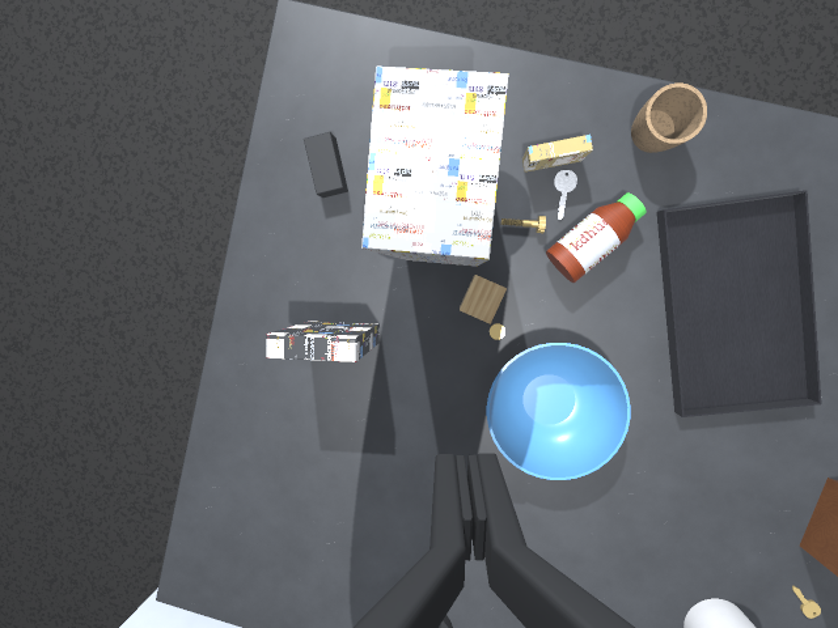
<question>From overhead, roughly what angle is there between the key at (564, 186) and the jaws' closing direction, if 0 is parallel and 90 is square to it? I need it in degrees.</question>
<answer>90°</answer>
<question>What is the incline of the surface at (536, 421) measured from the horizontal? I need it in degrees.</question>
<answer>6°</answer>
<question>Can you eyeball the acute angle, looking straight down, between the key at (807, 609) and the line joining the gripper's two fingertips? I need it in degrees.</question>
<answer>54°</answer>
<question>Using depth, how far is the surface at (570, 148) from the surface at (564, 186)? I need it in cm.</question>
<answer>5.6 centimeters</answer>
